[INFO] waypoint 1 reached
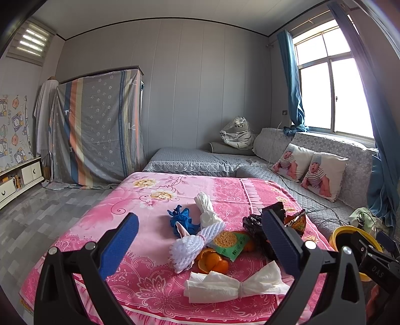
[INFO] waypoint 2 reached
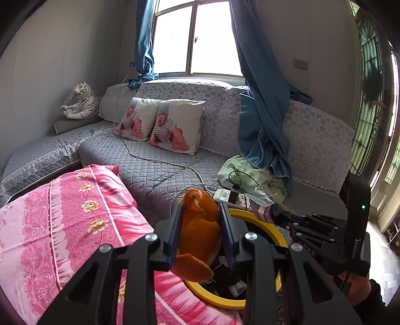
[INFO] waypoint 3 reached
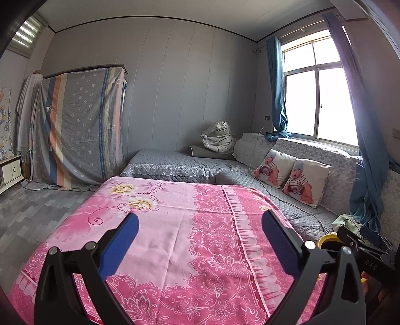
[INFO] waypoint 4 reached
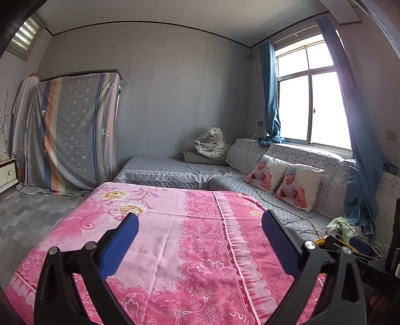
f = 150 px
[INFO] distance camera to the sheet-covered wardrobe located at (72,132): 1.43 m
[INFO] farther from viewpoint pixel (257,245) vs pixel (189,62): pixel (189,62)
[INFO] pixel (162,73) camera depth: 2.10 m
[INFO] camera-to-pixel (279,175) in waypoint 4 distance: 1.33 m
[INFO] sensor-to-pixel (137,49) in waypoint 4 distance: 1.83 m
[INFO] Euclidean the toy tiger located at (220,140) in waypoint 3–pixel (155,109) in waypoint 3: 1.14 m
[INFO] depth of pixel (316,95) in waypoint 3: 1.42 m
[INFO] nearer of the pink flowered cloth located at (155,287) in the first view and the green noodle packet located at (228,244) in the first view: the pink flowered cloth
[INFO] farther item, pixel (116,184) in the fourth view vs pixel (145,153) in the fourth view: pixel (145,153) in the fourth view
